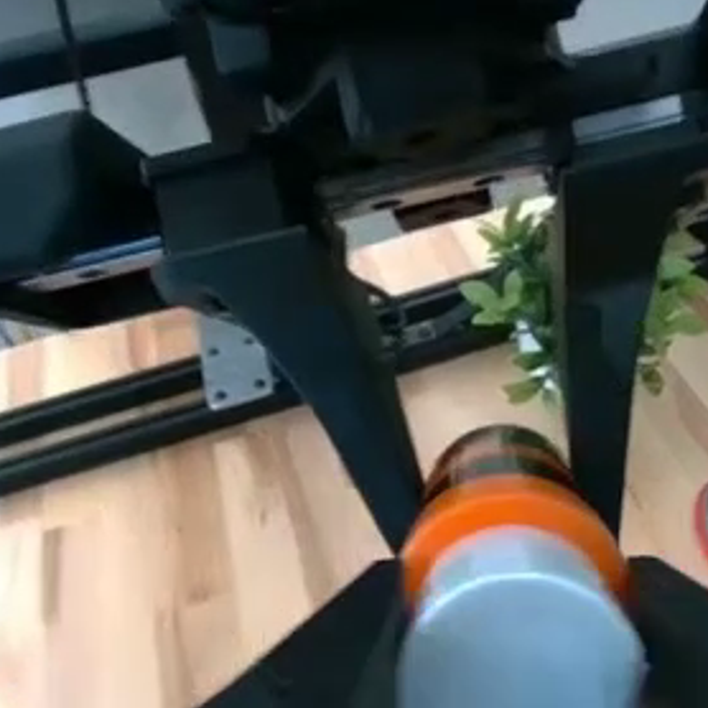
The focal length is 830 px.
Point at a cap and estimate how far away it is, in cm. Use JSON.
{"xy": [523, 653], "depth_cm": 8.6}
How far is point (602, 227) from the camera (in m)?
0.139
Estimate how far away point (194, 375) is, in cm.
66.8
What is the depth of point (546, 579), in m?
0.085
